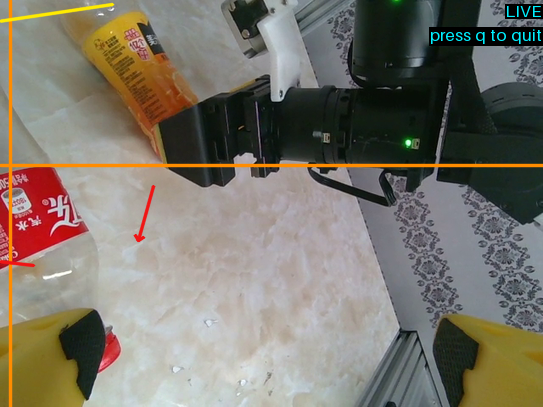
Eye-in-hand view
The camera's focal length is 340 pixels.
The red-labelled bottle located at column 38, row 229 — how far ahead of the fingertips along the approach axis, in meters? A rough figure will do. 0.09 meters
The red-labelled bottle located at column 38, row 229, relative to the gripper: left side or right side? Left
